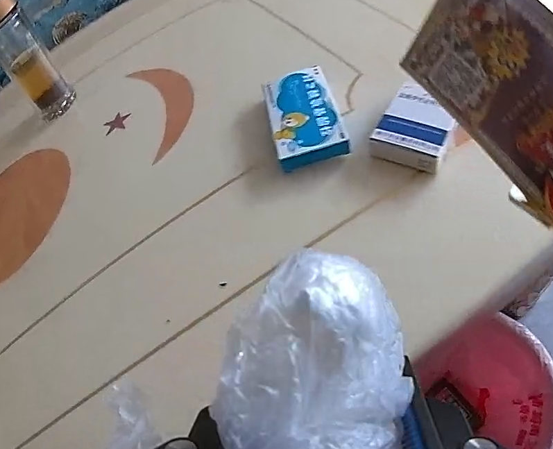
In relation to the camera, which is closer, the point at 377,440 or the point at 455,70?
the point at 377,440

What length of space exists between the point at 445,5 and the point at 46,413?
39.4 centimetres

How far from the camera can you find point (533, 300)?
61.7 centimetres

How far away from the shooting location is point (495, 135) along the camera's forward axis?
0.423 feet

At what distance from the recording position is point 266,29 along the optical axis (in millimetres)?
518

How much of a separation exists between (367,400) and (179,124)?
0.42 meters

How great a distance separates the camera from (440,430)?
0.260 ft

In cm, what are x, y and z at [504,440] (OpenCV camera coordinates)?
(31.3, 29.9, 47.9)

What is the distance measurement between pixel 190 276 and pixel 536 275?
27.7 cm

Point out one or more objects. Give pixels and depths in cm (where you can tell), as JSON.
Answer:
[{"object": "cream table", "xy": [208, 251], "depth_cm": 35.2}, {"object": "crumpled clear plastic bag", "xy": [316, 397]}]

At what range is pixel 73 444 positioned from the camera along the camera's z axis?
0.947ft

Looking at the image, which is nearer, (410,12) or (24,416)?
(24,416)

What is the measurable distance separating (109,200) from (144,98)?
0.502 ft

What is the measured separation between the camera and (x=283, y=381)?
7.6cm

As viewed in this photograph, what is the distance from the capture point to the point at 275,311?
3.18 inches

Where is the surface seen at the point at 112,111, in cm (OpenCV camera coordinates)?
(-21.0, -14.5, 50.3)

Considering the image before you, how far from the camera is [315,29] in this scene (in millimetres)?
494

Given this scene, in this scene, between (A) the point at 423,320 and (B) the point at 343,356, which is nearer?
(B) the point at 343,356
